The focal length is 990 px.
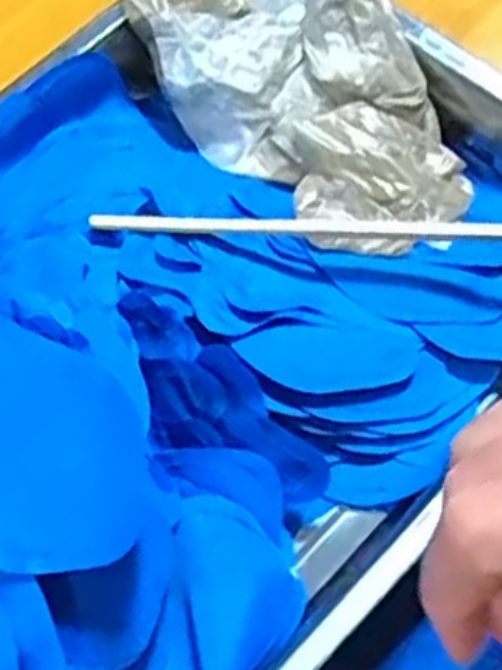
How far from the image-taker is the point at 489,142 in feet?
1.430

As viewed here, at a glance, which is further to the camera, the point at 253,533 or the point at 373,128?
the point at 373,128

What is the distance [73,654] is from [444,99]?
28.5cm

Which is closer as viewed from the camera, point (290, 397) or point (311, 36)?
point (290, 397)

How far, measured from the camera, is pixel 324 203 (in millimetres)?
419

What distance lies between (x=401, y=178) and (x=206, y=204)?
0.275 feet

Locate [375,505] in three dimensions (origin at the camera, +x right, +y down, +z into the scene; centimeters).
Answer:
(4.8, 6.6, 38.2)

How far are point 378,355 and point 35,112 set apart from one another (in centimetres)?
19.5

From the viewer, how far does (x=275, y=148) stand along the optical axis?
0.437 meters

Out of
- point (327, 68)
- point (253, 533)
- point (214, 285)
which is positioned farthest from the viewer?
point (327, 68)

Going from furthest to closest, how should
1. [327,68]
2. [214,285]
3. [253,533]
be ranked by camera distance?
1. [327,68]
2. [214,285]
3. [253,533]

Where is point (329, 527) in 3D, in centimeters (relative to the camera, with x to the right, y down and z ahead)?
(3.0, 7.4, 38.1)

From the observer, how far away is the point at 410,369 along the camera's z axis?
0.394m

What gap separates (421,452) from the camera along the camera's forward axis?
38.9 cm

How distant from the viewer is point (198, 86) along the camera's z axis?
0.447 m

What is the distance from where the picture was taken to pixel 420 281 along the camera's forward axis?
0.407m

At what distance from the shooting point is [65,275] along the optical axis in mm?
386

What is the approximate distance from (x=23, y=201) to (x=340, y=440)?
0.176 metres

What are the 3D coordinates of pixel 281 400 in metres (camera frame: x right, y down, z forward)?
(0.012, 0.025, 0.382)

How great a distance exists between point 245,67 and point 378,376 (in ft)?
0.521

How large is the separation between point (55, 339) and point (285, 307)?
0.094 meters

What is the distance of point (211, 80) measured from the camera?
0.446 metres

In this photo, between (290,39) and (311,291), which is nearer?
(311,291)
